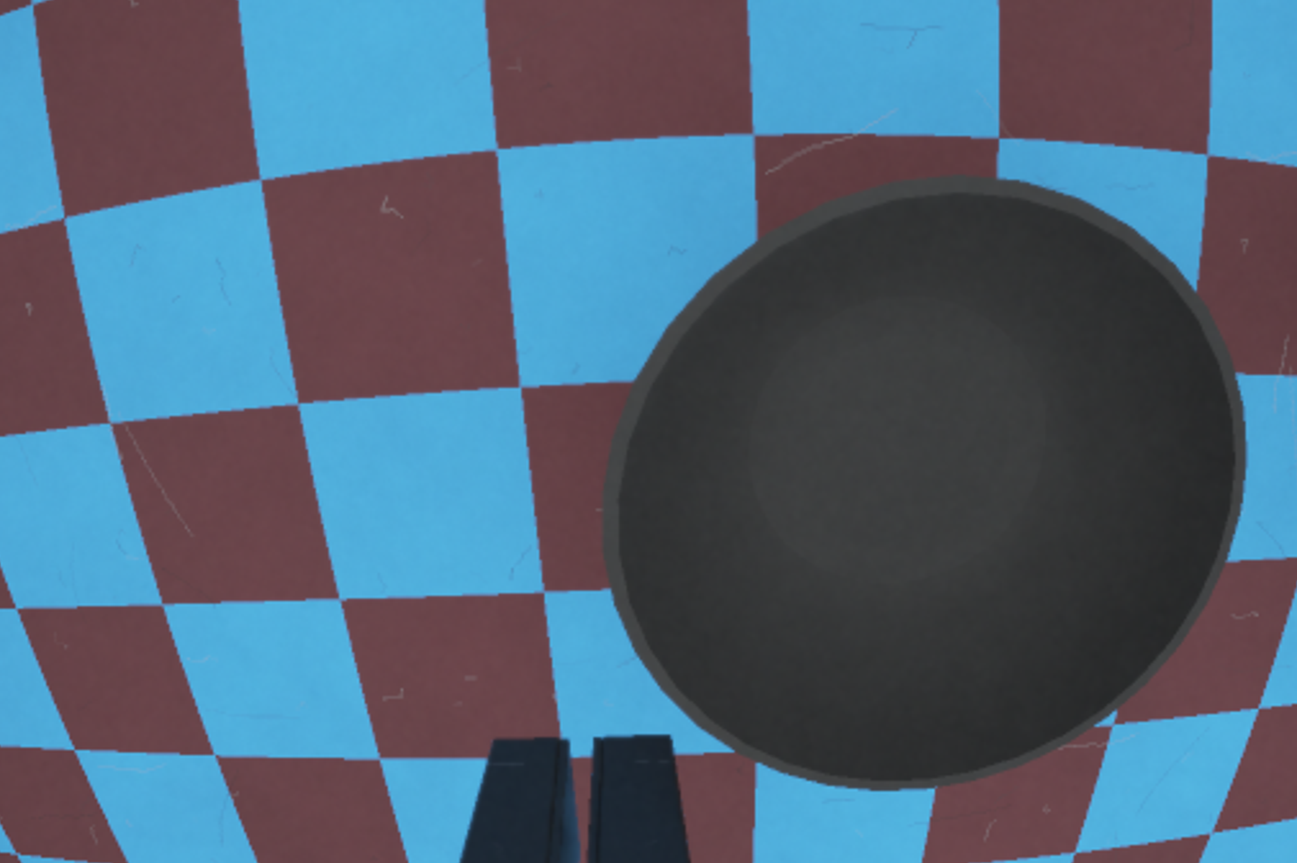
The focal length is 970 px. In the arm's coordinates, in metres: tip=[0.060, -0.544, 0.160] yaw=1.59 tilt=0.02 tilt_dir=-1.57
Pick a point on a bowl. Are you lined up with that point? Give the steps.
Bowl: at (923, 484)
Spot straight below the gripper: (613, 486)
Gap right in the image ≈ 0.072 m
Gap up in the image ≈ 0.000 m
Image right, in the arm's axes = (cos(yaw), sin(yaw)) = (cos(1.59), sin(1.59)) = (-0.019, 1.000)
Image up, in the arm's axes = (-sin(yaw), cos(yaw)) = (-1.000, -0.019)
Move = gap right * image right + gap up * image up = 0.072 * (-0.019, 1.000) + 0.000 * (-1.000, -0.019) = (-0.001, 0.072) m
Target = tip + move = (0.060, -0.544) + (-0.001, 0.072) = (0.059, -0.472) m
Length of the move = sqrt((-0.001)^2 + 0.072^2) = 0.072 m
Lined up (within 0.02 m)? 0.072 >= 0.02, so no
